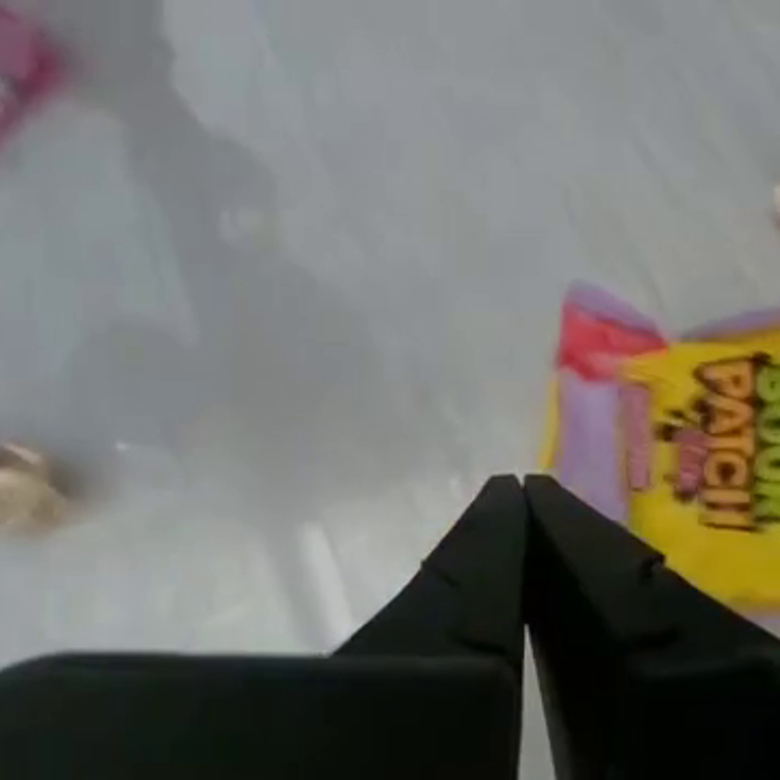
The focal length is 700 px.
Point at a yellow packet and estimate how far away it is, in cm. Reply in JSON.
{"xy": [742, 404], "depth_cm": 15.7}
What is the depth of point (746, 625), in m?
0.063
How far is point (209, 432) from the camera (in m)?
0.190
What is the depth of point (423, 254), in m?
0.200
